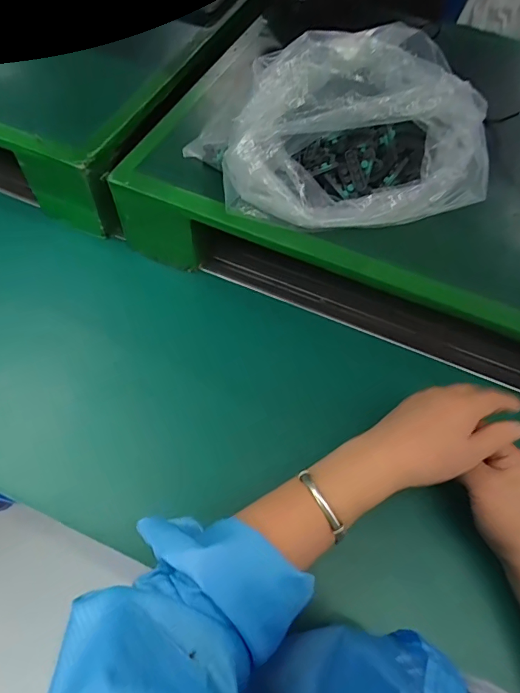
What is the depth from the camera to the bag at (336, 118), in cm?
39.1
